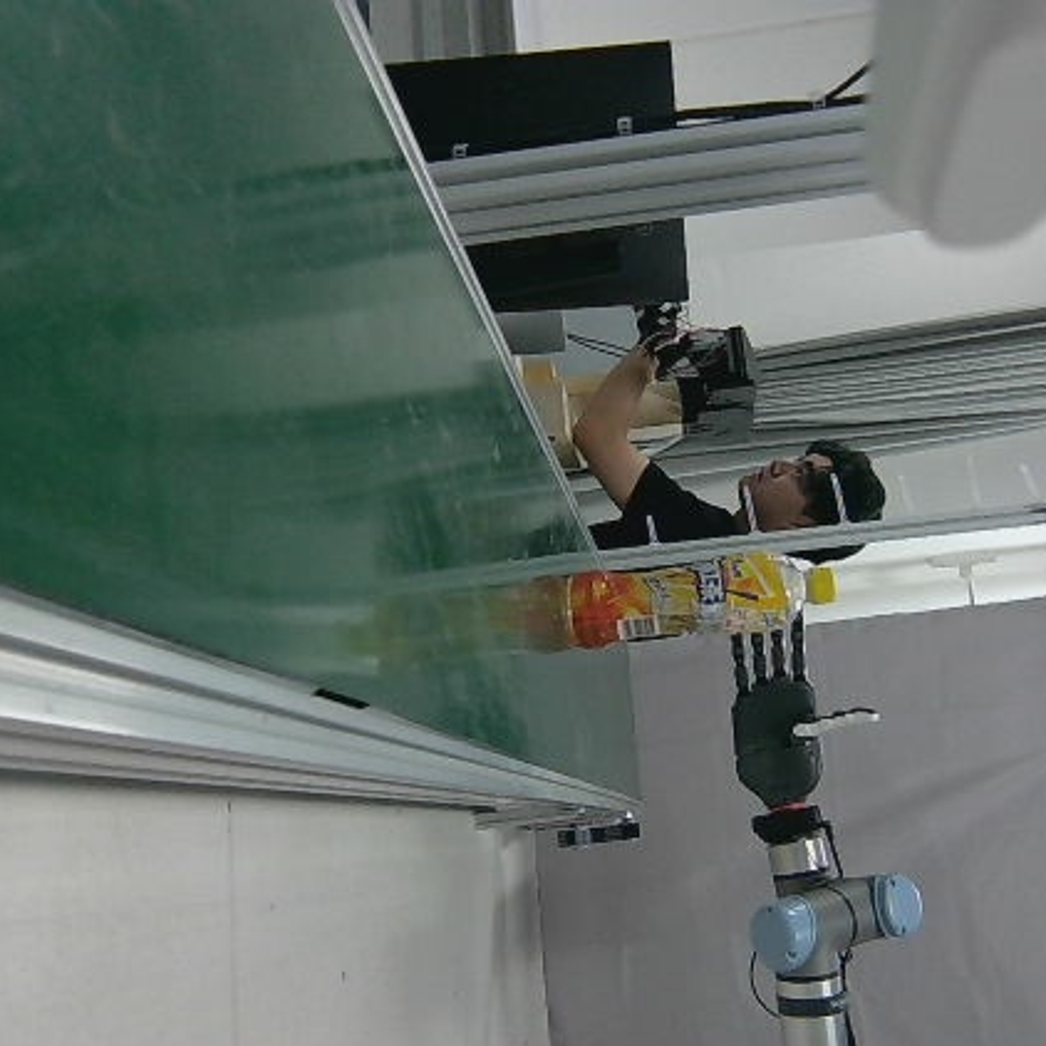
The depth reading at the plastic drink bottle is 101.3 centimeters.
